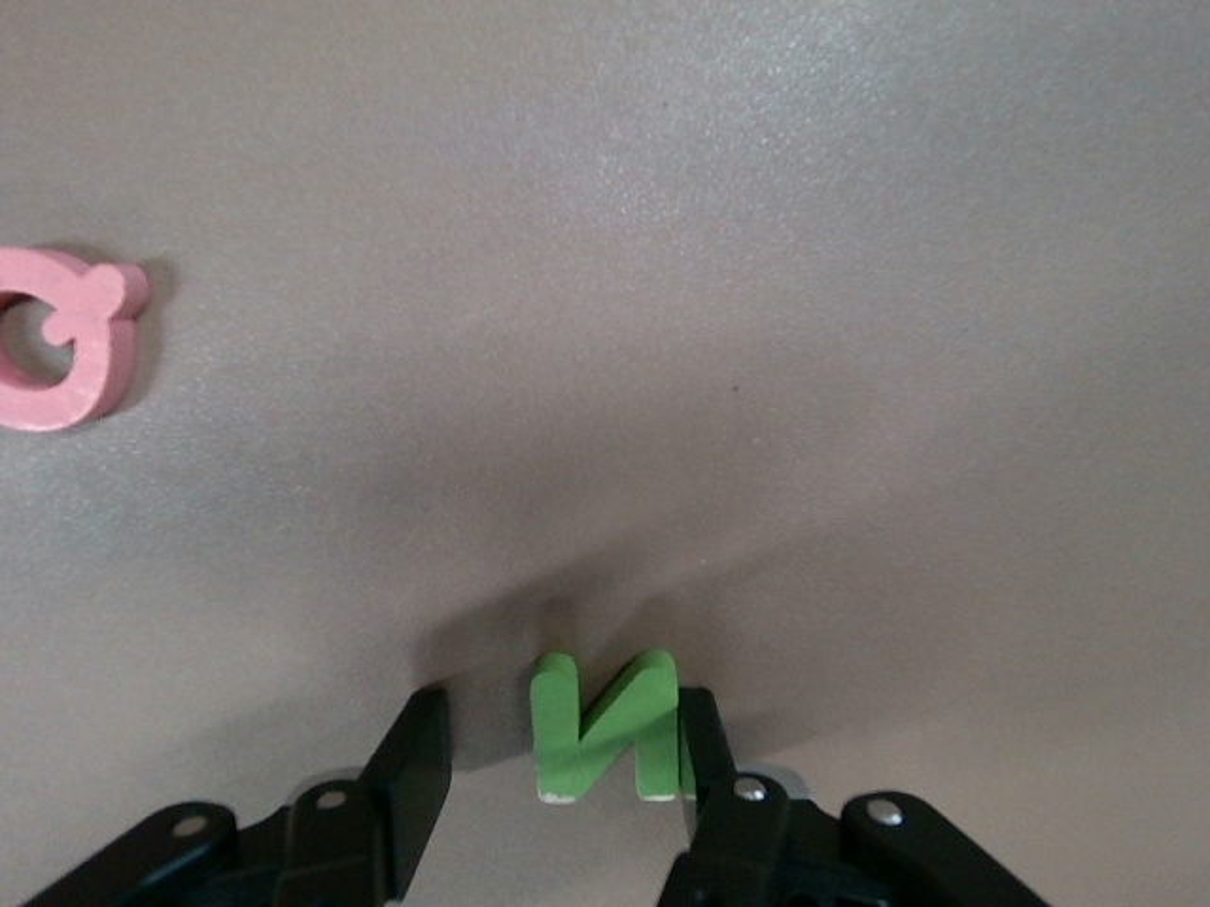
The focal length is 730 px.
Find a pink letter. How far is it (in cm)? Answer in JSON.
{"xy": [61, 341], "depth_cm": 12.9}
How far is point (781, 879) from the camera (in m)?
0.100
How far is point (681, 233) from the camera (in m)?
0.132
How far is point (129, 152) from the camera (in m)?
0.128
